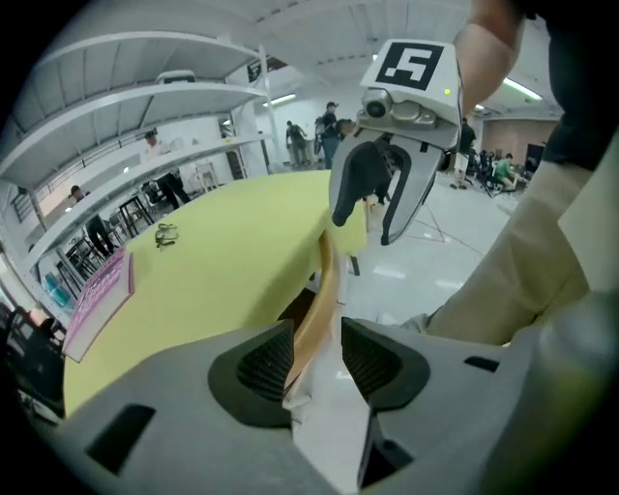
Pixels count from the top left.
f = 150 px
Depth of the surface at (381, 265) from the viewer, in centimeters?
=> 114.4 centimeters
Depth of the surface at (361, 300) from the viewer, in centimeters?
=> 93.8 centimeters
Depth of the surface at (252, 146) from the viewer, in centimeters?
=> 146.8 centimeters
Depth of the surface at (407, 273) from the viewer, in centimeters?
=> 104.9 centimeters
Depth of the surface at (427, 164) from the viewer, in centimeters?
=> 9.7 centimeters
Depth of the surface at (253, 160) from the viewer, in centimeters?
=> 156.3 centimeters
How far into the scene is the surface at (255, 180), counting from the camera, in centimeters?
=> 54.9 centimeters
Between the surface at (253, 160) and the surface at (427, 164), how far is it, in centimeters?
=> 196.5 centimeters
